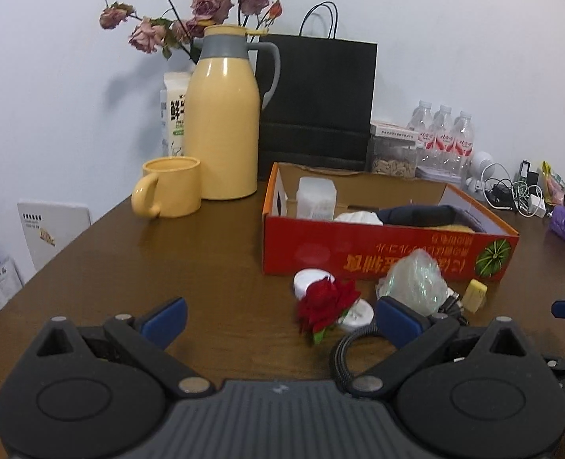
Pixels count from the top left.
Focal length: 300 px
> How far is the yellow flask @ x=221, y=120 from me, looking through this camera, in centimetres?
45.3 cm
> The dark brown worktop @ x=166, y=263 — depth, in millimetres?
323 mm
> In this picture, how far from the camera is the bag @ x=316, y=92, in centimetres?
56.6 cm
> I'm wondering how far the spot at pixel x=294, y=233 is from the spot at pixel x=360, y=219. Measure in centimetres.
15.1 cm
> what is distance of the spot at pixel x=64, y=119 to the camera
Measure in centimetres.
69.3 cm
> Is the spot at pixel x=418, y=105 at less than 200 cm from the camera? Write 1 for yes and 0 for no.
1
